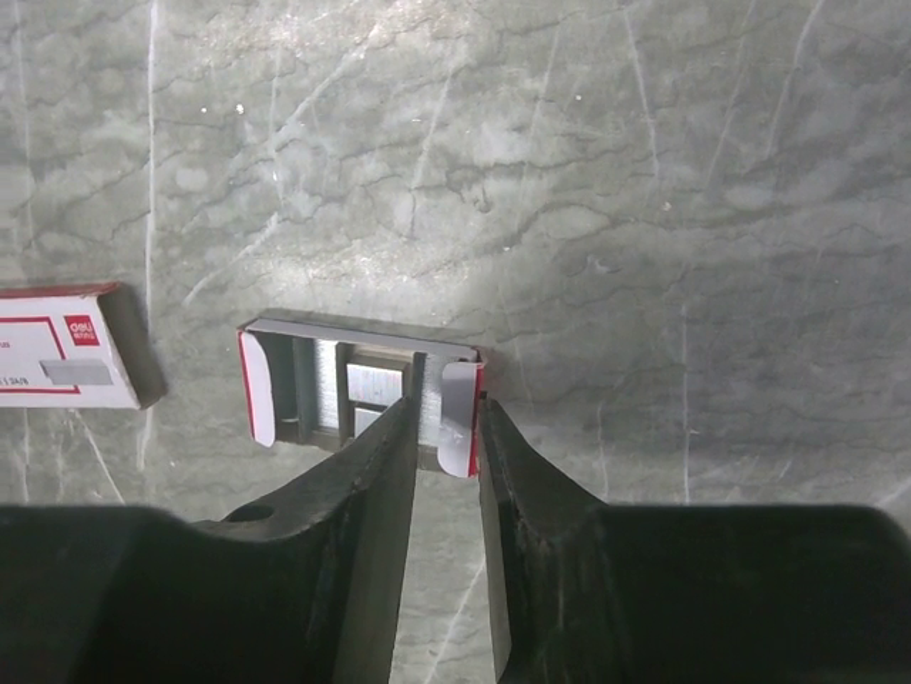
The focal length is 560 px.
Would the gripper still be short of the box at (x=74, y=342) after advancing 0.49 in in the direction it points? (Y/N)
Y

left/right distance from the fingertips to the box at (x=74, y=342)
116 mm left

